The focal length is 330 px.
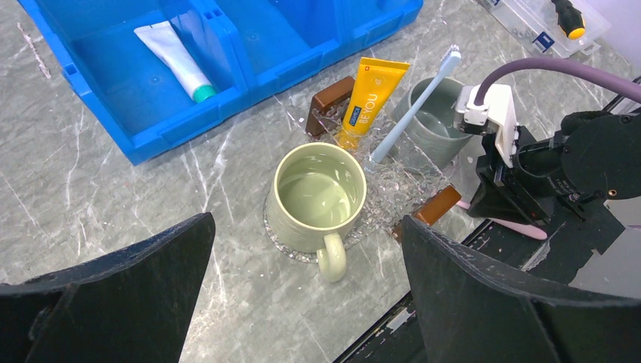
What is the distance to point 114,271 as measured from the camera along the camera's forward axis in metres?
0.08

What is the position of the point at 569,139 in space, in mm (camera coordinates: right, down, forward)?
(186, -33, 240)

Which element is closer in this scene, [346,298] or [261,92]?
[346,298]

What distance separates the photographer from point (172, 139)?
36.8 centimetres

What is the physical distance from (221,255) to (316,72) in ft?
0.89

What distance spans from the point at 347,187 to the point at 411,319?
0.546ft

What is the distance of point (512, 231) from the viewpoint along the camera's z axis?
42.7 cm

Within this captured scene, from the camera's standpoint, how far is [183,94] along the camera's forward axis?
428 mm

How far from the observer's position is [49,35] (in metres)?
0.31

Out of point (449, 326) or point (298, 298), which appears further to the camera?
point (298, 298)

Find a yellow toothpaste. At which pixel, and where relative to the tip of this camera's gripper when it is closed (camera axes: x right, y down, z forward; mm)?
(371, 94), offset (57, -105, 173)

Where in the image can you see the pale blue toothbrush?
[412, 105]

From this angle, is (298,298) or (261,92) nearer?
(298,298)

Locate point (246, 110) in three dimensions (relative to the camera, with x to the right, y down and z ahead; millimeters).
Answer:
(-98, -97, 437)

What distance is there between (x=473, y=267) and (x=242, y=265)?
312mm

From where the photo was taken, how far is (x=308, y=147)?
32.9 cm

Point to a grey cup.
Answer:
(438, 125)

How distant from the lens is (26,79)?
1.339ft

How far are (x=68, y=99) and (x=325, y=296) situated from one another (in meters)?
0.40

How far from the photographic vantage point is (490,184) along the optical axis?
1.120 ft
